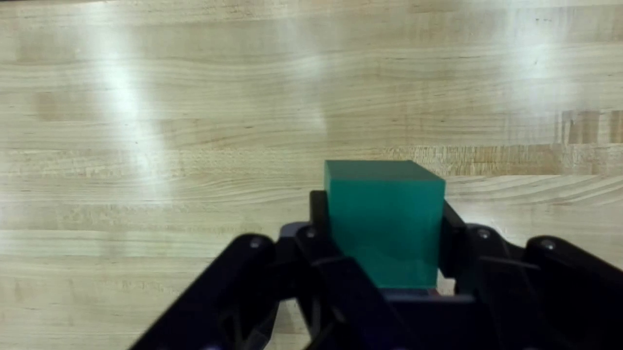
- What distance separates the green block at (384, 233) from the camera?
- 14.1 cm
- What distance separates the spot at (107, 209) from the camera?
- 34.2 cm
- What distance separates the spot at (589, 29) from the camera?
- 27.5 cm
